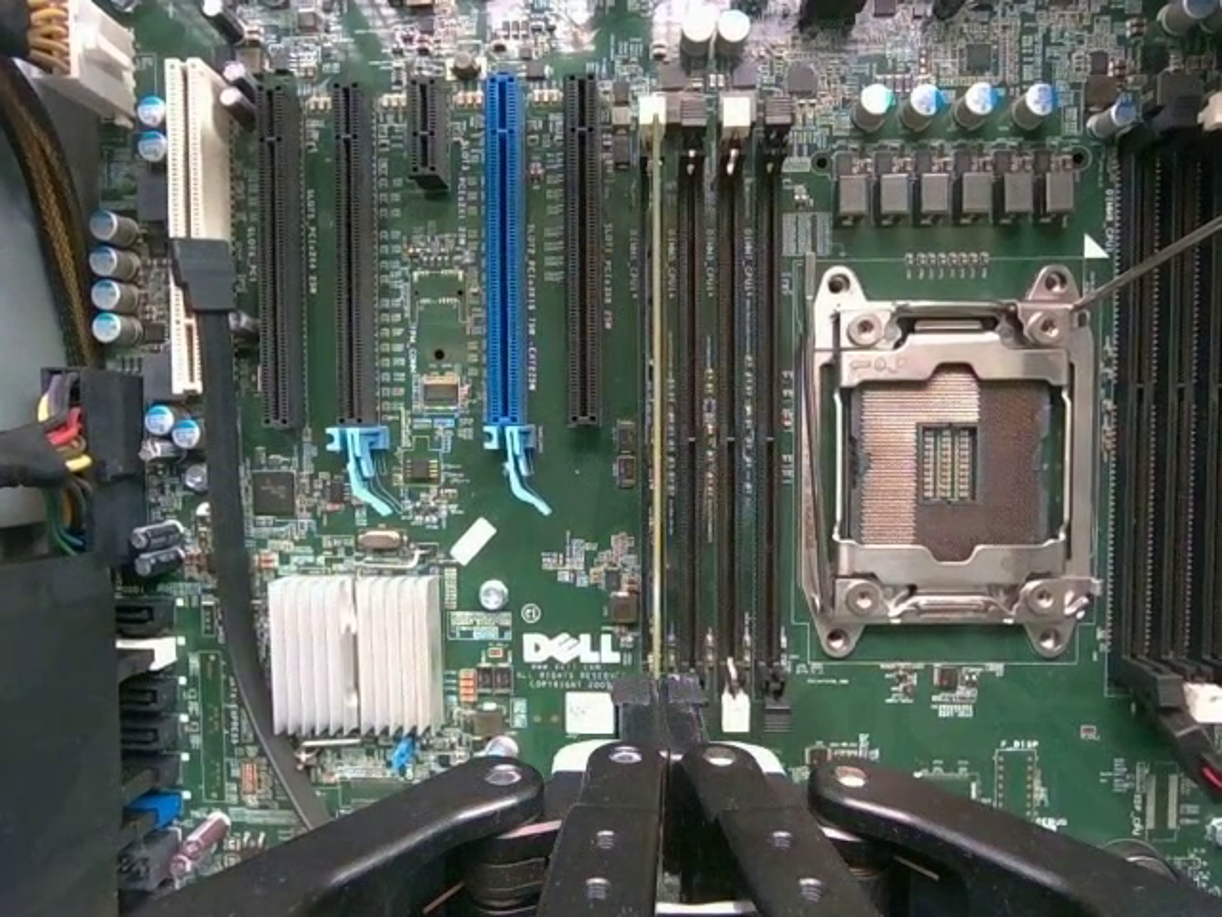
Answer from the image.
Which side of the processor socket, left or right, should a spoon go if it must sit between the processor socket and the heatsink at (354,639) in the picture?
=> Left.
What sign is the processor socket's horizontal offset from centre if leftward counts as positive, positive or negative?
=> Negative.
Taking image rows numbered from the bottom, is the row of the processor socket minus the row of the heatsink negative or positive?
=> Positive.
